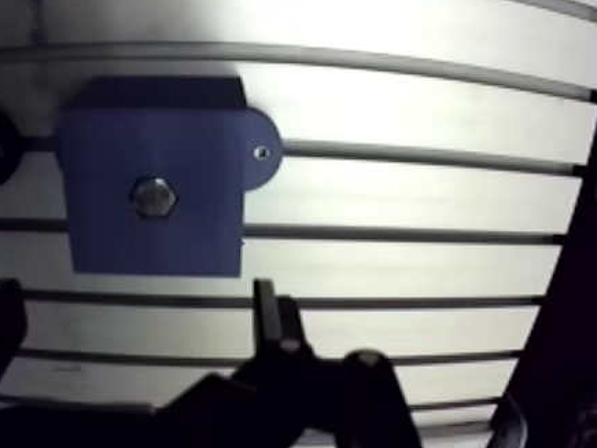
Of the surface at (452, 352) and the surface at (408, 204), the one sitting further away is the surface at (452, 352).
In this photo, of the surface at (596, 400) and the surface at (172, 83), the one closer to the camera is the surface at (172, 83).
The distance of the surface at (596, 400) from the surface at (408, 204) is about 211.3 cm.
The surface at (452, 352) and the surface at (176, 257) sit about 23.1 cm from each other.
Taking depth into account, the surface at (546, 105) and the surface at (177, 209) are 22.3 cm apart.
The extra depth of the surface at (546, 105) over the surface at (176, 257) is 6.6 cm.
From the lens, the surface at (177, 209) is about 20.9 cm away.
